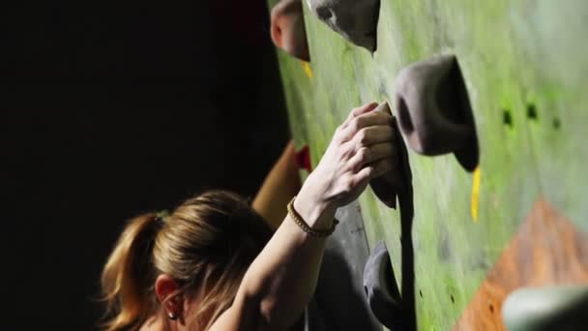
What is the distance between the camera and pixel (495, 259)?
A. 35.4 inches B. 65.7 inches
B
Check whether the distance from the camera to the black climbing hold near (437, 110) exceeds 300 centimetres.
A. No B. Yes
A
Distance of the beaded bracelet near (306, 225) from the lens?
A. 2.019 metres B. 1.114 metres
A
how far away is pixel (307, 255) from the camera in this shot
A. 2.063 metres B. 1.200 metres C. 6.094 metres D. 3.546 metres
A
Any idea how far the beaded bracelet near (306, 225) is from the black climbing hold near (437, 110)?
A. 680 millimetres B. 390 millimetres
B
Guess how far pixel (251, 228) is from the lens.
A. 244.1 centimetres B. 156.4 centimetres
A
